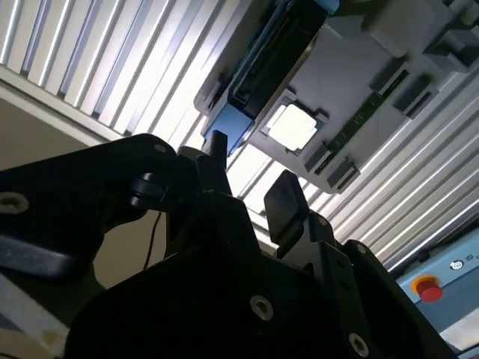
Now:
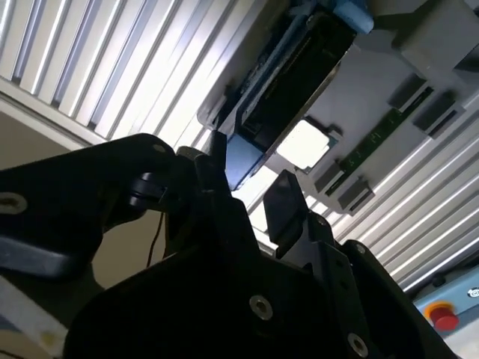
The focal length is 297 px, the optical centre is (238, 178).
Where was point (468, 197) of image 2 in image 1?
[448, 174]
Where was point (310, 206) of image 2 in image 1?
[301, 187]
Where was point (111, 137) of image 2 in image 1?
[114, 126]
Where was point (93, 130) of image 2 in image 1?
[96, 119]
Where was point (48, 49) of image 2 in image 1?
[54, 44]
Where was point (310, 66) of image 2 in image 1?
[290, 44]
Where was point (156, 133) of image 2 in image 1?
[156, 121]
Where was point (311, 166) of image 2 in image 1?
[301, 148]
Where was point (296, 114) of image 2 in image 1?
[278, 85]
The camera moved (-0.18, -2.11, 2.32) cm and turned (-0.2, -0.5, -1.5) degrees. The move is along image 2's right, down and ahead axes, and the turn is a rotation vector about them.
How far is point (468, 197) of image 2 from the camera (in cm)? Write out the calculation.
Same point in image 1: (448, 174)
Lens distortion: small
Without the rotation = (448, 174) rotated by (0.2, 0.5, 1.5) degrees = (452, 179)
Shift in y = 179 - 197 = -18 px
Pixels from centre = 179 - 178 = 1 px
Depth = (focal length * move down - pixels from centre * move ahead) / shift = (297 * (-2.11) - 1 * 2.32) / (-18) = (-626.67 - 2.32) / (-18) = -628.99 / (-18) = 34.9 cm
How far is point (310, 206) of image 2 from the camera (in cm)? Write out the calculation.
Same point in image 1: (301, 187)
Lens distortion: small
Without the rotation = (301, 187) rotated by (0.2, 0.5, 1.5) degrees = (303, 188)
Shift in y = 188 - 206 = -18 px
Pixels from centre = 188 - 178 = 10 px
Depth = (focal length * move down - pixels from centre * move ahead) / shift = (297 * (-2.11) - 10 * 2.32) / (-18) = (-626.67 - 23.2) / (-18) = -649.87 / (-18) = 36.1 cm
